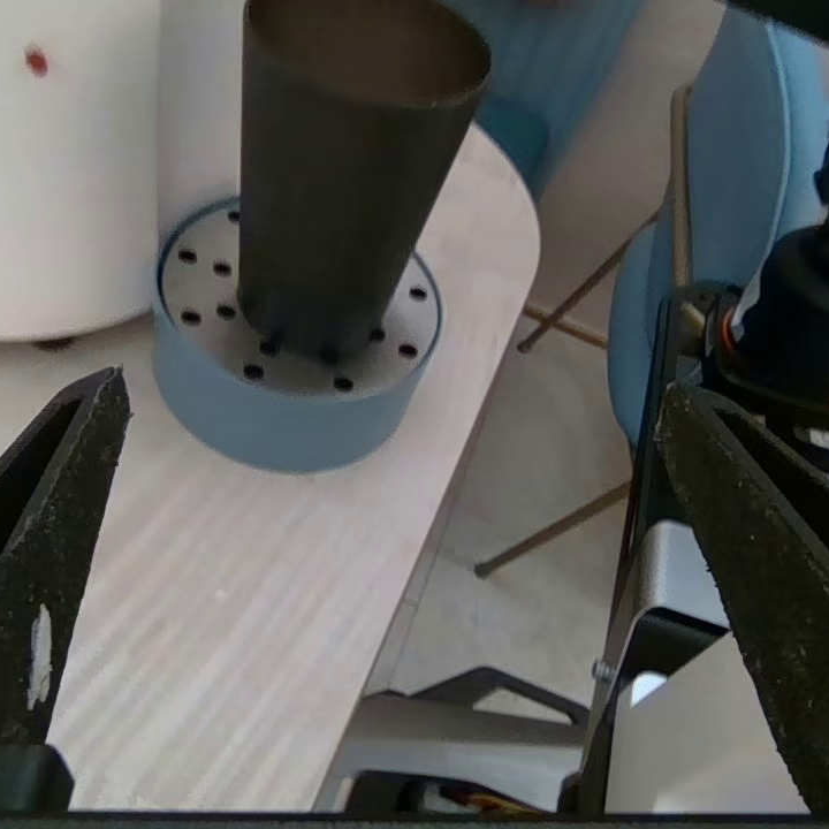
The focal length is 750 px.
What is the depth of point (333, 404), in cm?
28.5
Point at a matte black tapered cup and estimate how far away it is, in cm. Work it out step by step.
Location: (364, 67)
Edges: (242, 177), (443, 180)
Apparent size = √((443 - 242)² + (180 - 177)²) = 201 px
Actual size ≈ 6.5 cm
Distance = focal length × actual size / apparent size = 750 × 6.5 / 201 = 24.3 cm
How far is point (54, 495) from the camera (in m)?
0.10
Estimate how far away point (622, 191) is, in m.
1.27
